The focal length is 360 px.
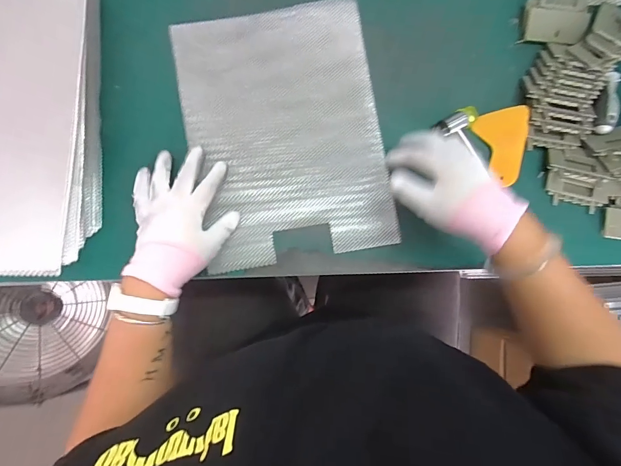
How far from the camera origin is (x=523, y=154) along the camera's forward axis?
46.4 cm

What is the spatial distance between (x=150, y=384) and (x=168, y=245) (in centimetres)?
15.1

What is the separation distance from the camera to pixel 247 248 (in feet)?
1.52

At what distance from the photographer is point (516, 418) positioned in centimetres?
25.2

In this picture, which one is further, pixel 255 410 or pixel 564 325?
pixel 564 325

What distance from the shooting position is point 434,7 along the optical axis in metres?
0.49

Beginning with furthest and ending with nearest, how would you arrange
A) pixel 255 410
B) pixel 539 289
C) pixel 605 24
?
1. pixel 605 24
2. pixel 539 289
3. pixel 255 410

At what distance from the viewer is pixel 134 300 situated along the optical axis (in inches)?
14.89

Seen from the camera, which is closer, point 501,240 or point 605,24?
point 501,240

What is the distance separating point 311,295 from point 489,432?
839 mm

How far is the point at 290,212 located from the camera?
0.47m

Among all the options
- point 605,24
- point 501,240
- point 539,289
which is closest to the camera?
point 501,240

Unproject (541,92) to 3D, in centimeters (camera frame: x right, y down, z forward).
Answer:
(30.2, -18.3, 45.6)

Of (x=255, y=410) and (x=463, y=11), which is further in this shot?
(x=463, y=11)

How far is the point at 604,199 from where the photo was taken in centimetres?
47.0

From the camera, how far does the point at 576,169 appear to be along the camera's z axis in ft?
1.51

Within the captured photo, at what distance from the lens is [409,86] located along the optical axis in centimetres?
52.0

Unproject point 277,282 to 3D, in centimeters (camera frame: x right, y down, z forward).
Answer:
(-6.2, 9.2, 66.9)

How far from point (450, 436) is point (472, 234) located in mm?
187

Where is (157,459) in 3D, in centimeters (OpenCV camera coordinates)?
(-10.5, 15.5, 25.0)

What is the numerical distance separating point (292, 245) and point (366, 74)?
247 millimetres

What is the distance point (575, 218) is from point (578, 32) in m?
0.25

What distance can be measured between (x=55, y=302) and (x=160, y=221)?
684 millimetres
